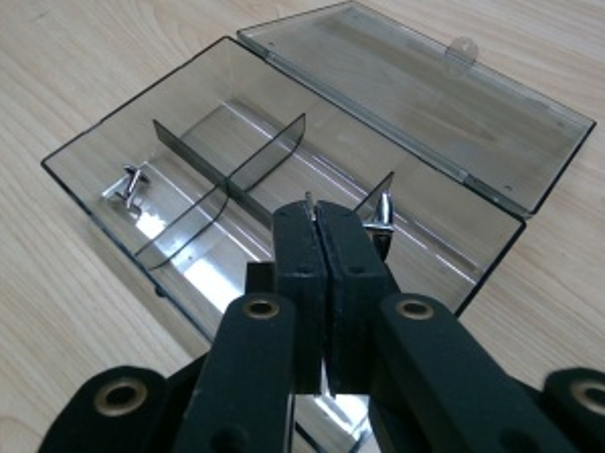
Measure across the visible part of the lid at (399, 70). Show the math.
Actual size ≈ 20.2 cm
Opposite edges: (306, 12), (560, 172)
Apparent size = √((560 − 306)² + (172 − 12)²) = 300 px
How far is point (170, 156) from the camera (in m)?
0.26
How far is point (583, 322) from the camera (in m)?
0.20
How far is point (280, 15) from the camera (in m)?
0.33
